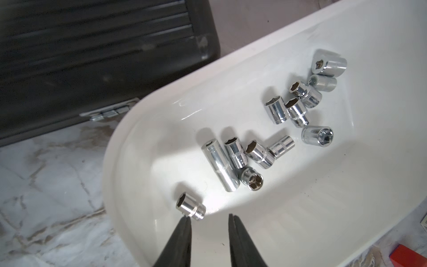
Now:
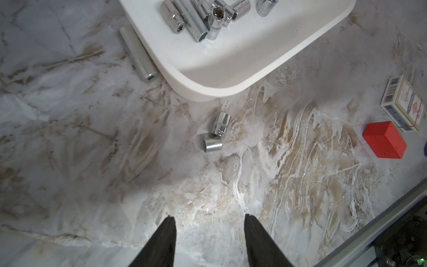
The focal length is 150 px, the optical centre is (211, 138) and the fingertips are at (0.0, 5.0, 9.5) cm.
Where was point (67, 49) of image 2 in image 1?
[85, 204]
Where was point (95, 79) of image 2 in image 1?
[112, 231]
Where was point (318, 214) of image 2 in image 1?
out of view
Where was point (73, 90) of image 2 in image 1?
[90, 244]
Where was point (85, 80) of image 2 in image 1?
[102, 233]
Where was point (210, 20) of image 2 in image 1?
[244, 180]
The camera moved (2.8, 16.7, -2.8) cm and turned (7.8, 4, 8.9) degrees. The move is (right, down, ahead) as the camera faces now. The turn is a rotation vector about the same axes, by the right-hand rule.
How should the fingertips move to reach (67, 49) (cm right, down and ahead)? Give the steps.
Match in image 1: (85, 204)
Lens distortion: small
Without the rotation = (85, 204) rotated by (-7.8, -4, -8.9) degrees = (69, 259)
Parallax in y = 259 − 49 = 210 px
Pixels from centre = 259 − 138 = 121 px
Depth = (focal length × move down − pixels from centre × move ahead) ÷ parallax = (150 × 16.7 − 121 × (-2.8)) ÷ 210 = (2505 − (-338.8)) ÷ 210 = 2843.8 ÷ 210 = 13.5 cm
Right of the camera ≈ -13.0 cm
Down from the camera ≈ -7.6 cm
From the fingertips = (right, down, depth) − fingertips = (-13.0, -7.6, 13.5) − (0.0, 5.0, 9.5) = (-13.0, -12.6, 4.0) cm
Between the fingers? no
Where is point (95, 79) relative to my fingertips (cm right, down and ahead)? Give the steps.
Match in image 1: (112, 231)
Lens distortion: small
Without the rotation = (112, 231) rotated by (-7.8, -4, -8.9) degrees = (104, 286)
Parallax in y = 286 − 79 = 207 px
Pixels from centre = 286 − 138 = 148 px
Depth = (focal length × move down − pixels from centre × move ahead) ÷ parallax = (150 × 16.7 − 148 × (-2.8)) ÷ 207 = (2505 − (-414.4)) ÷ 207 = 2919.4 ÷ 207 = 14.1 cm
Right of the camera ≈ -10.9 cm
Down from the camera ≈ -5.2 cm
From the fingertips = (right, down, depth) − fingertips = (-10.9, -5.2, 14.1) − (0.0, 5.0, 9.5) = (-10.9, -10.2, 4.6) cm
Between the fingers? no
